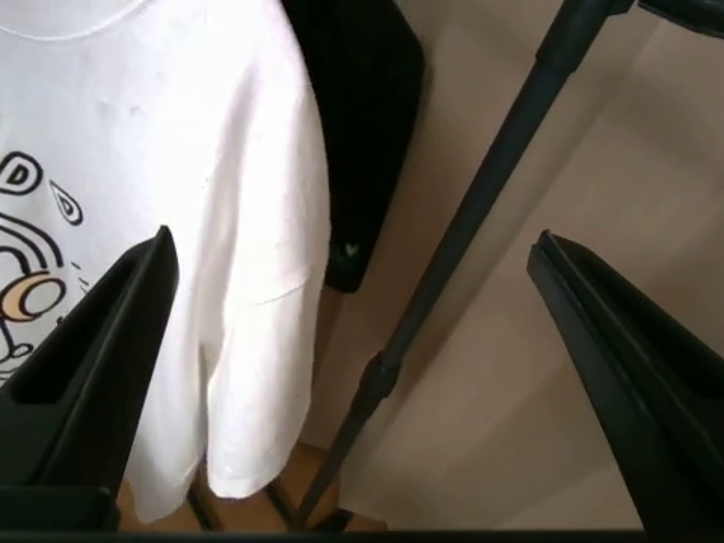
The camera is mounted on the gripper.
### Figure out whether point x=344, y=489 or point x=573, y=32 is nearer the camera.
Point x=573, y=32, I think.

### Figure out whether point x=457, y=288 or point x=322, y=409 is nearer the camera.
Point x=457, y=288, I think.

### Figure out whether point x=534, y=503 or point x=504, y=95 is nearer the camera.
Point x=504, y=95, I think.

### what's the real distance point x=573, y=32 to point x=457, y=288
My estimate is 474 millimetres.

